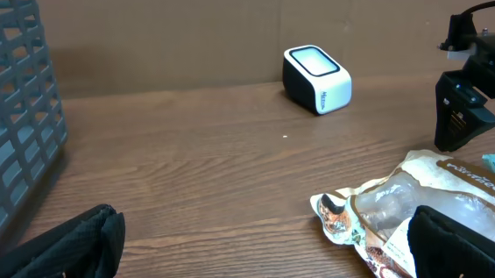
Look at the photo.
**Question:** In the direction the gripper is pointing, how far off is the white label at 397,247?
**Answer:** Approx. 9.8 cm.

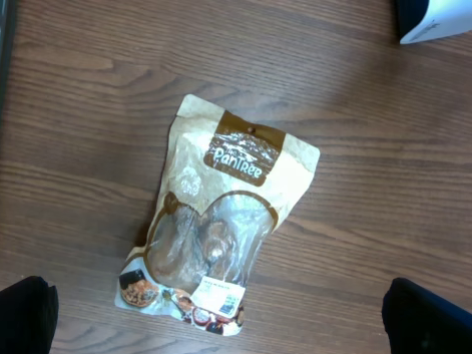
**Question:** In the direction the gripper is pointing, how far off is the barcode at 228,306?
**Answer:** Approx. 17.1 cm.

